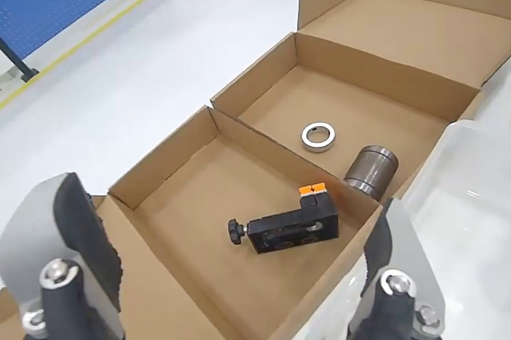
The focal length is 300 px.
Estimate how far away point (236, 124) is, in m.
0.451
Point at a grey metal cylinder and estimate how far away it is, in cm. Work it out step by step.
Location: (374, 168)
Edges: (355, 159), (391, 179)
Size in pixels = sqrt((391 - 355)**2 + (179 - 159)**2) = 41 px
Actual size ~ 4.8 cm
Depth = focal length * actual size / size in pixels = 300 * 4.8 / 41 = 35.1 cm
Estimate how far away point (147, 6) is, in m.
2.399
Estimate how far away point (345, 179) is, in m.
0.370
